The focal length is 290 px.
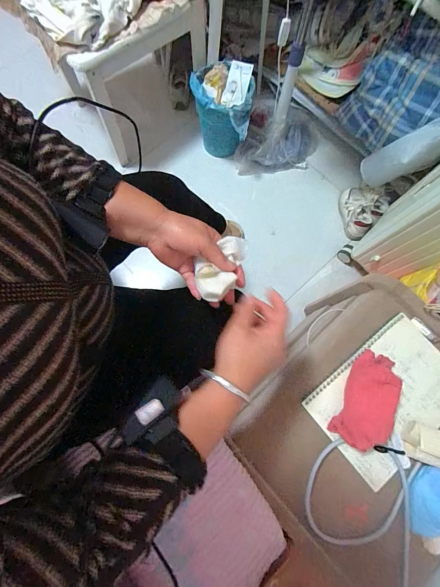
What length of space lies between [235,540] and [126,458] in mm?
259

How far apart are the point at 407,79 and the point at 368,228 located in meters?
0.41

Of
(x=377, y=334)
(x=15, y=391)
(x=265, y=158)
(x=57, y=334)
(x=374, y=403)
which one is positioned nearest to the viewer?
(x=15, y=391)

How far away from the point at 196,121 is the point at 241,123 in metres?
0.34

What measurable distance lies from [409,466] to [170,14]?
1.16m

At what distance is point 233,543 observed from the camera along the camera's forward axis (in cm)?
42.4

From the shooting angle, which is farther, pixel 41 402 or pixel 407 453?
pixel 407 453

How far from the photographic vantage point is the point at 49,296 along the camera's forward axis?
0.23 m

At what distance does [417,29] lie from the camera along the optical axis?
72.7 cm

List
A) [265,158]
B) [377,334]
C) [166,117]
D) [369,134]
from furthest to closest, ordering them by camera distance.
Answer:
[166,117] > [265,158] > [369,134] > [377,334]

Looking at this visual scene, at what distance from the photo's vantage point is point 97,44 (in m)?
0.69

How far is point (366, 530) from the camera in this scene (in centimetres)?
48.6

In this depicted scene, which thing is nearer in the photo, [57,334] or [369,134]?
[57,334]

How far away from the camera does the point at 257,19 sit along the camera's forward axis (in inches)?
37.26

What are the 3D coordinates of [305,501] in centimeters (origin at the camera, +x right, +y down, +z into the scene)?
(13.3, 32.7, 47.9)

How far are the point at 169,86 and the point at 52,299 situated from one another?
119.2cm

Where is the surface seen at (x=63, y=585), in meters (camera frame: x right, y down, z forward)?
(-0.115, 0.211, 0.212)

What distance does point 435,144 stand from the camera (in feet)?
2.35

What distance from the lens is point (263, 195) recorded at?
3.634ft

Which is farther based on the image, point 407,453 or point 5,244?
point 407,453

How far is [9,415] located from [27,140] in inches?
10.85

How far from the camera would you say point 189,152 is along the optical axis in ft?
3.88

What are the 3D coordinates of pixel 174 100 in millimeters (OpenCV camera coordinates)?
(-187, -782, 1115)
